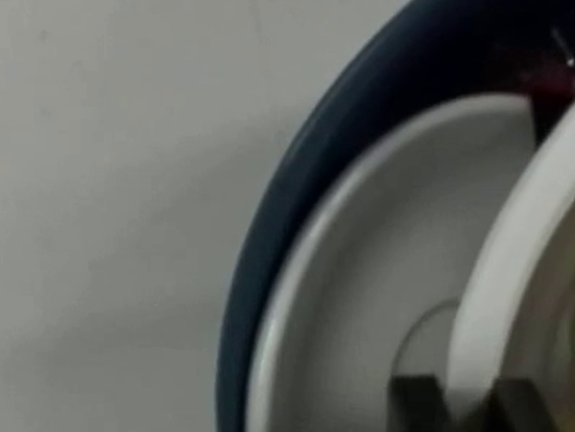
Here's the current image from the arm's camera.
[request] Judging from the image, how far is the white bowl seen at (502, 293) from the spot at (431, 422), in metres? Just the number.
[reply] 0.026
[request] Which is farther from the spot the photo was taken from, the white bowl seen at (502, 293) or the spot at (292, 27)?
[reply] spot at (292, 27)
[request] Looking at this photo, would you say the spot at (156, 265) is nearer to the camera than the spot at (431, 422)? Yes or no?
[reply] No.
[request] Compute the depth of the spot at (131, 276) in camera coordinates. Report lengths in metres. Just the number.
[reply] 0.242
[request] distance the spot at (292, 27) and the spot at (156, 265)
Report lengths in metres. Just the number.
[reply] 0.060
